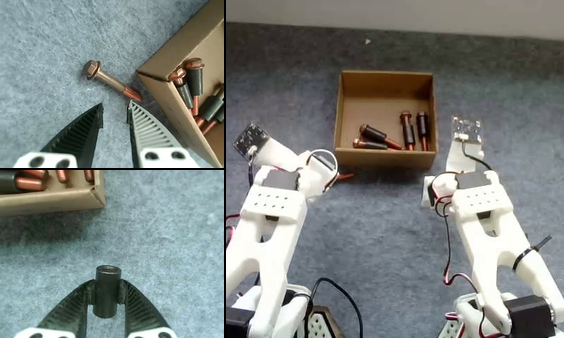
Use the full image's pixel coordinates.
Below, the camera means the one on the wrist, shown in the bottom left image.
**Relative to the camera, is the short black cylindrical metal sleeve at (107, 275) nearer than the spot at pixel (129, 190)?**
Yes.

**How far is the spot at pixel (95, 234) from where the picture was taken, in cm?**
Close to 15.0 centimetres.

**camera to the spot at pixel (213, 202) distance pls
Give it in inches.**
5.4 inches, roughly.

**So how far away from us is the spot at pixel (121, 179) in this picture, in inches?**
Close to 5.6 inches.

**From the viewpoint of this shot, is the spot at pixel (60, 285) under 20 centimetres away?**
Yes.

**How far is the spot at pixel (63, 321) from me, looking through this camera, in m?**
0.081 metres.

